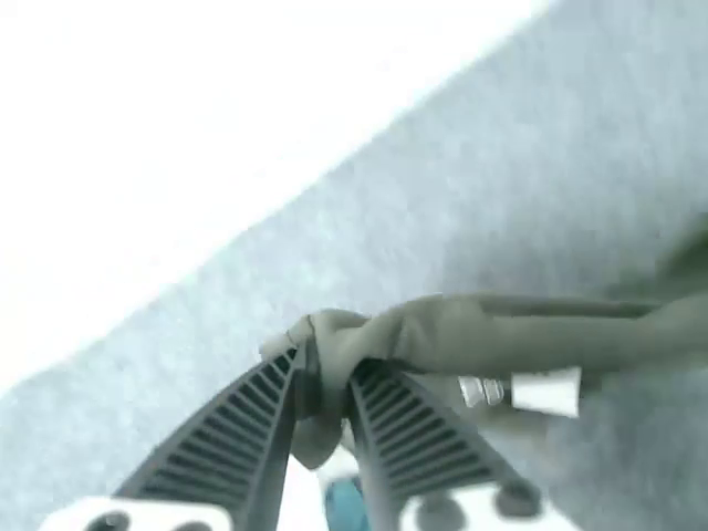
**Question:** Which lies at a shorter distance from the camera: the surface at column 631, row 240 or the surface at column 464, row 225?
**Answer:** The nearer to the camera, of the surface at column 631, row 240 and the surface at column 464, row 225, is the surface at column 631, row 240.

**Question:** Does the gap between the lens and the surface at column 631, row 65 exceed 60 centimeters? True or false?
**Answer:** False.

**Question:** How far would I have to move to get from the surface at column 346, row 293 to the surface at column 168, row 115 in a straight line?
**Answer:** The distance from the surface at column 346, row 293 to the surface at column 168, row 115 is 20.8 centimeters.

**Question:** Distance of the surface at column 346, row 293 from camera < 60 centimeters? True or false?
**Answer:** True.

